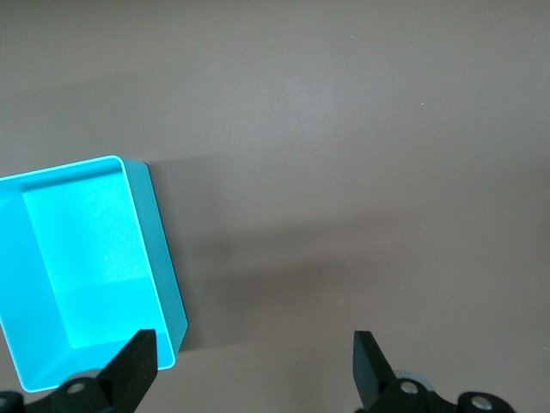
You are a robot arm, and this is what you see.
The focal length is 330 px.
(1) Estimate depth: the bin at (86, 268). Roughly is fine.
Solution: 579 mm.
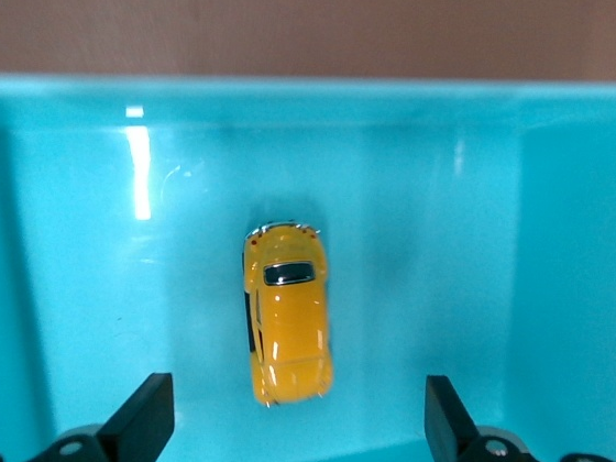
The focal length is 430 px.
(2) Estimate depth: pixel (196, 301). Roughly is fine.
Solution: 243 mm.
